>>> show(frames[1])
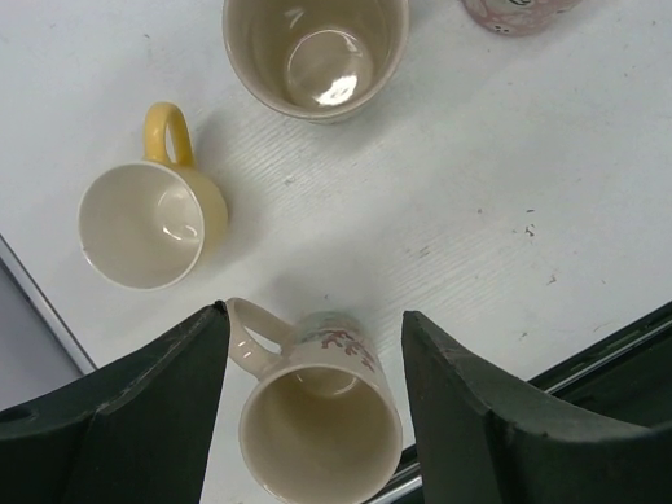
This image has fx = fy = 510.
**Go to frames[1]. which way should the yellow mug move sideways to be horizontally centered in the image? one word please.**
right

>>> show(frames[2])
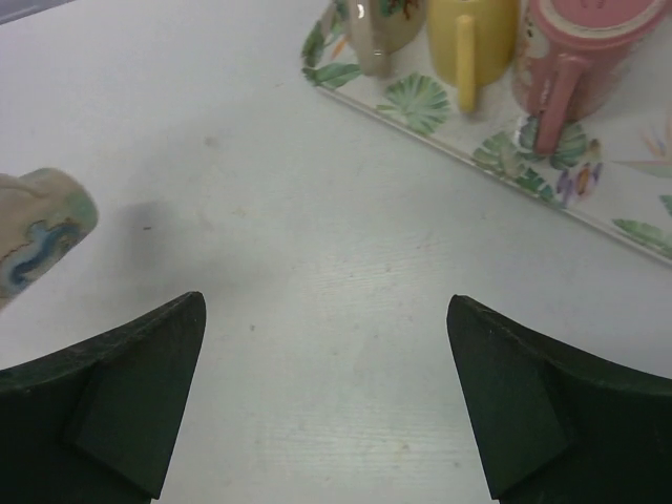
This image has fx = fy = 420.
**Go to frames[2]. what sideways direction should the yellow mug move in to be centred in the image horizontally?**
left

